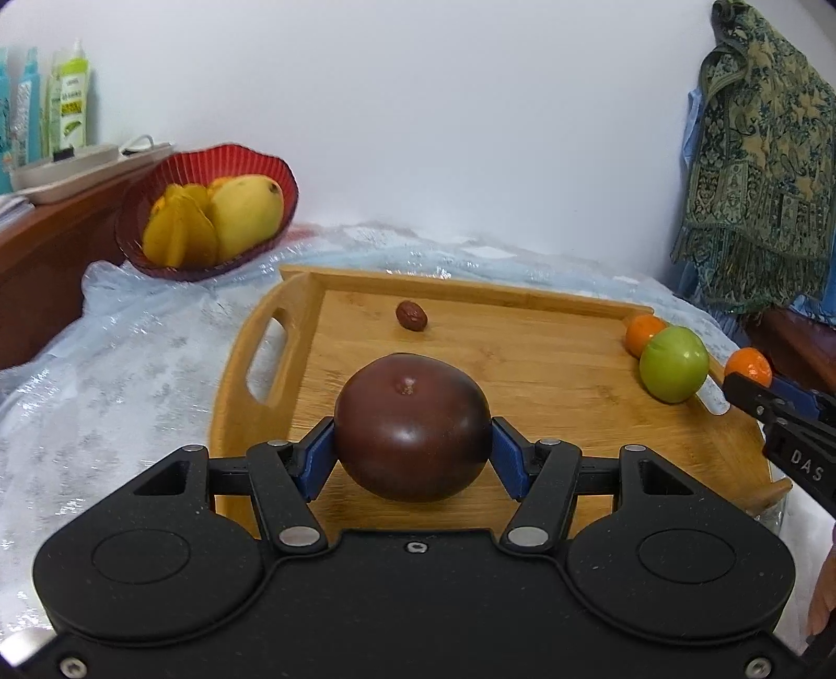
In a mirror-image copy of the picture, is the mango farther left than the green fruit at pixel 673,362?
1) yes
2) no
2
To hide the held mandarin at pixel 749,366, which half of the photo should you cover, the left or right?
1) right
2) left
1
If a point cloud filter discards everything nearer than a cutoff distance, which of the mango or the large dark purple fruit at pixel 414,426 could survive while the other is cut?
1) the large dark purple fruit
2) the mango
2
Would a gripper entering from the right border of the photo reach the red bowl at pixel 234,163 sooner than one entering from the left border?
1) yes
2) no
2
Would 'it's to the right of the large dark purple fruit at pixel 414,426' be a correct hint for locating the held mandarin at pixel 749,366 in this photo?
1) yes
2) no
1
If a plate must go to the right of both the mango and the green fruit at pixel 673,362 in the image, which one must it go beside, the mango or the green fruit at pixel 673,362?
1) the green fruit
2) the mango
1
